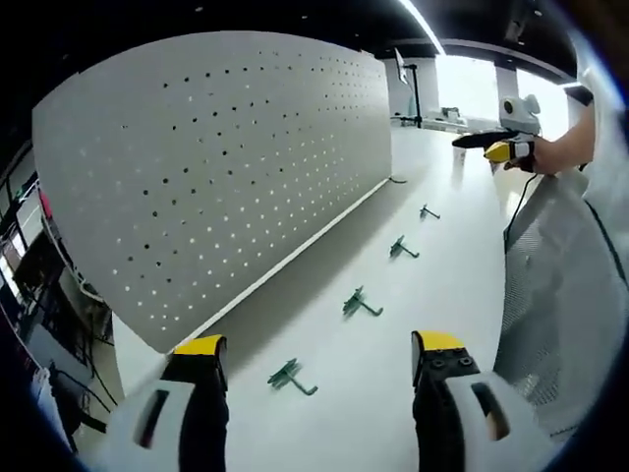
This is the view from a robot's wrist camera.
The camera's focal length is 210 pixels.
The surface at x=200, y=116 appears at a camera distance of 171 mm.
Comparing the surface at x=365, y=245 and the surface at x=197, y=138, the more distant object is the surface at x=365, y=245.
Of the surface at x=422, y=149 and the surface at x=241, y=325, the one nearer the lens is the surface at x=241, y=325.
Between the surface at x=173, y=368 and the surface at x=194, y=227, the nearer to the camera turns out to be the surface at x=173, y=368.
